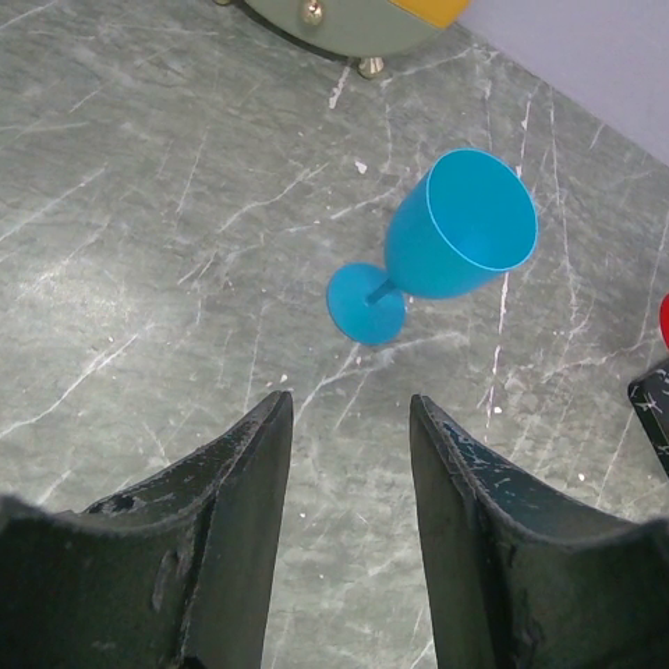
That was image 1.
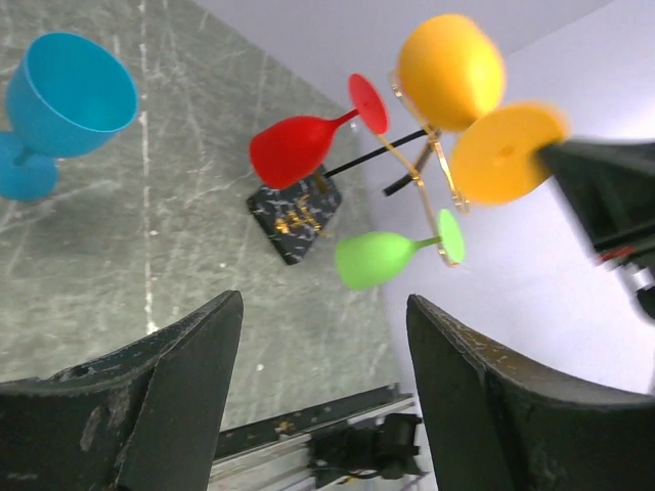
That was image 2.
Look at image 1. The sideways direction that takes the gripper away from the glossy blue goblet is left.
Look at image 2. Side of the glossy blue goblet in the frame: left.
